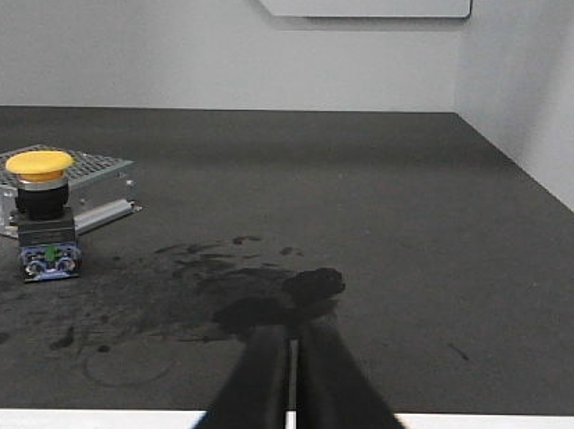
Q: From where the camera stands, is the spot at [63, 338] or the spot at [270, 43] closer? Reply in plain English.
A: The spot at [63, 338] is nearer the lens.
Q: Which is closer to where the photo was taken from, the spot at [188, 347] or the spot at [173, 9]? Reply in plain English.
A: The spot at [188, 347], by the look of it.
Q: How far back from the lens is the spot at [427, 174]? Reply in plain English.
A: Its depth is about 672 mm.
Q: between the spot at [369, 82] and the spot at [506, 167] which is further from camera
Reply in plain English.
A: The spot at [369, 82], it's more distant.
